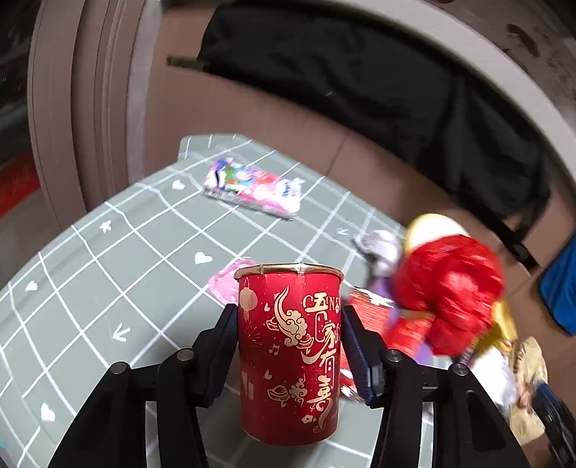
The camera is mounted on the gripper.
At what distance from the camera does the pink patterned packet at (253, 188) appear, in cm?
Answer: 25.6 centimetres
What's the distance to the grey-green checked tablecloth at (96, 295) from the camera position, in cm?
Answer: 13.5 centimetres
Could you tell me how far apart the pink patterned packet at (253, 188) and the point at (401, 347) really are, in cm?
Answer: 21.2 centimetres
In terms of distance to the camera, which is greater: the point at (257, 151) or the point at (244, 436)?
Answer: the point at (257, 151)
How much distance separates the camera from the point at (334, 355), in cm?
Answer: 8.8 centimetres
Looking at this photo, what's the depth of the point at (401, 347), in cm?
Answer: 14.4 centimetres
